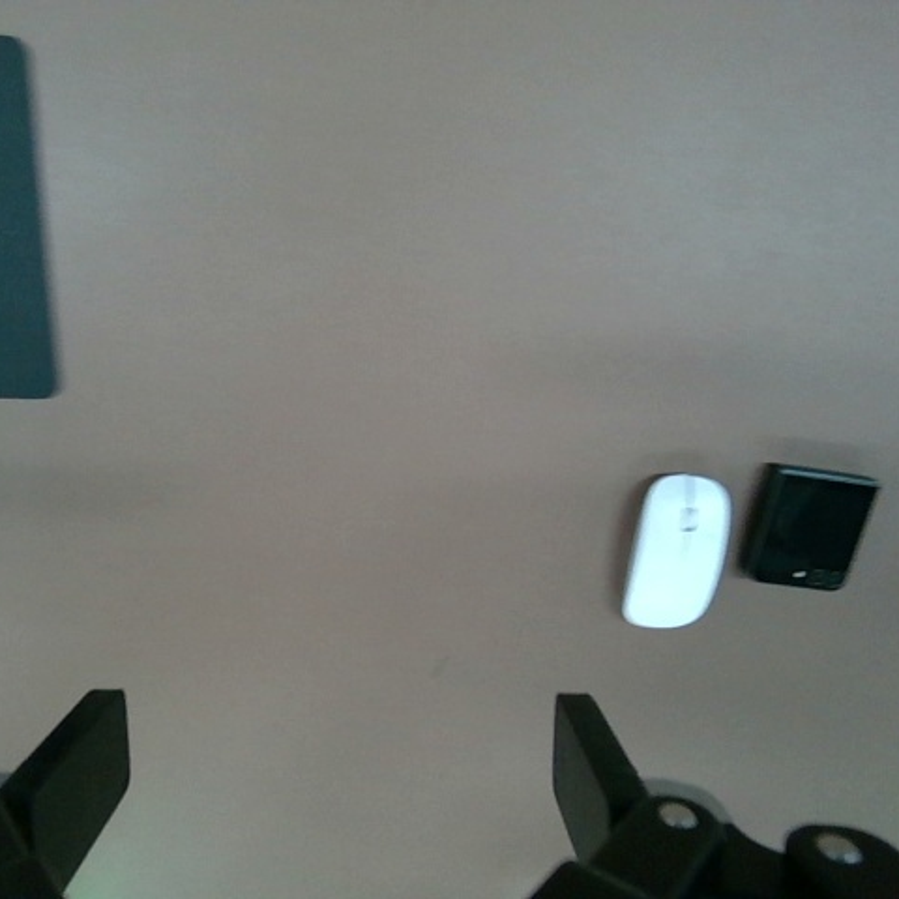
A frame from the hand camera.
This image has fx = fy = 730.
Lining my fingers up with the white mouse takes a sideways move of 20.4 centimeters to the right.
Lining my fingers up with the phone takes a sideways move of 30.0 centimeters to the right.
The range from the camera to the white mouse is 48.3 centimeters.
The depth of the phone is 49.1 centimeters.
